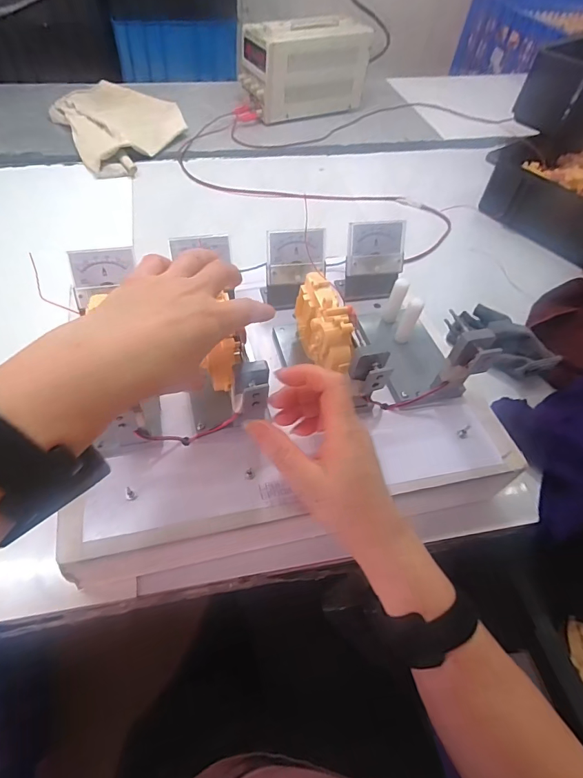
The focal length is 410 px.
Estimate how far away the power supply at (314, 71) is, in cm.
92.6
